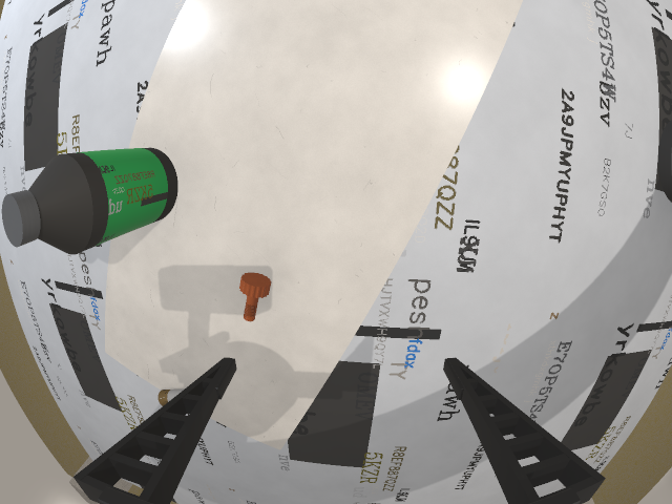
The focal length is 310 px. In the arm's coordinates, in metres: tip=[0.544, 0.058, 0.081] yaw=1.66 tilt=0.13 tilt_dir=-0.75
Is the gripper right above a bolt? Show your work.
Bolt: at (254, 291)
Going straight down, the gripper lands at: (352, 283)
Gap right in the image ≈ -0.071 m
Gap up in the image ≈ -0.001 m
Image right, in the arm's axes = (cos(yaw), sin(yaw)) = (cos(1.66), sin(1.66)) = (-0.089, 0.996)
Image up, in the arm's axes = (-sin(yaw), cos(yaw)) = (-0.996, -0.089)
Move = gap right * image right + gap up * image up = -0.071 * (-0.089, 0.996) + (-0.001) * (-0.996, -0.089) = (0.007, -0.071) m
New position = tip + move = (0.544, 0.058) + (0.007, -0.071) = (0.551, -0.013) m
Length of the move = sqrt(0.007^2 + (-0.071)^2) = 0.071 m
Lined up (within 0.02 m)? 0.071 >= 0.02, so no
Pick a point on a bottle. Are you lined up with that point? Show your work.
Bottle: at (91, 198)
Going straight down, the gripper lands at: (352, 283)
Gap right in the image ≈ -0.144 m
Gap up in the image ≈ 0.083 m
Image right, in the arm's axes = (cos(yaw), sin(yaw)) = (cos(1.66), sin(1.66)) = (-0.089, 0.996)
Image up, in the arm's axes = (-sin(yaw), cos(yaw)) = (-0.996, -0.089)
Move = gap right * image right + gap up * image up = -0.144 * (-0.089, 0.996) + 0.083 * (-0.996, -0.089) = (-0.070, -0.151) m
New position = tip + move = (0.544, 0.058) + (-0.070, -0.151) = (0.474, -0.093) m
Length of the move = sqrt((-0.070)^2 + (-0.151)^2) = 0.166 m
Lined up (within 0.02 m)? 0.166 >= 0.02, so no
